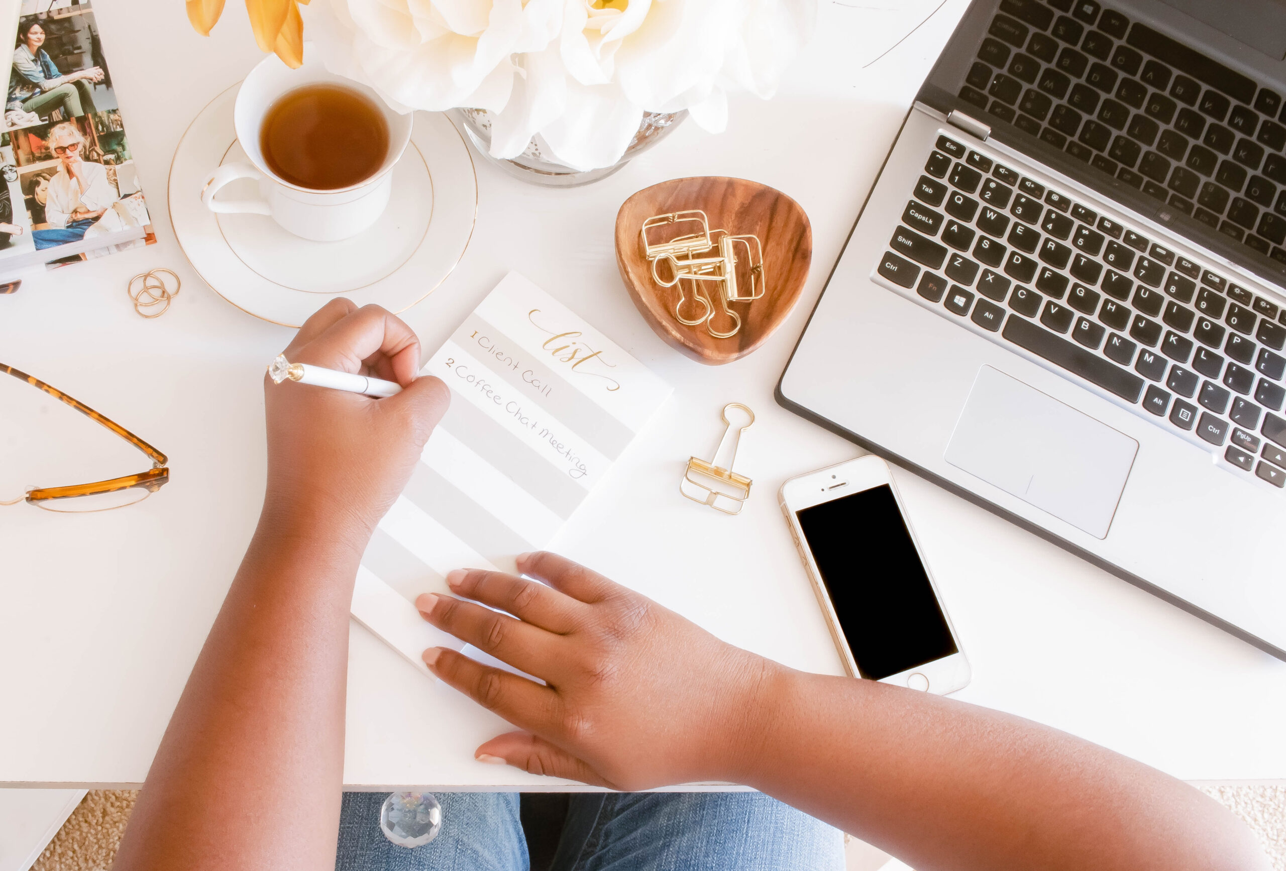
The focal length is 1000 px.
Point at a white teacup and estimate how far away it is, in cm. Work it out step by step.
Location: (291, 196)
Edges: (242, 83), (363, 229)
Apparent size = √((363 − 242)² + (229 − 83)²) = 190 px
Real size ≈ 8.8 cm
Distance from the camera = focal length × real size / apparent size = 1000 × 8.8 / 190 = 46.3 cm
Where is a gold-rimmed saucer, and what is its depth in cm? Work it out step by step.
Location: (325, 265)
Edges: (174, 229), (472, 227)
Apparent size = √((472 − 174)² + (229 − 227)²) = 298 px
Real size ≈ 15.0 cm
Distance from the camera = focal length × real size / apparent size = 1000 × 15.0 / 298 = 50.3 cm
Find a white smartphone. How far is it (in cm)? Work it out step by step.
Location: (872, 578)
Edges: (818, 470), (939, 693)
Apparent size = √((939 − 818)² + (693 − 470)²) = 254 px
Real size ≈ 12.8 cm
Distance from the camera = focal length × real size / apparent size = 1000 × 12.8 / 254 = 50.4 cm
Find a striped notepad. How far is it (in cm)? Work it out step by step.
Location: (503, 454)
Edges: (380, 636), (588, 327)
Apparent size = √((588 − 380)² + (636 − 327)²) = 372 px
Real size ≈ 18.7 cm
Distance from the camera = focal length × real size / apparent size = 1000 × 18.7 / 372 = 50.3 cm
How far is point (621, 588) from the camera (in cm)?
47.9
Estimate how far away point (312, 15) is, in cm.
37.8
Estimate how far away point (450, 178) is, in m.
0.513
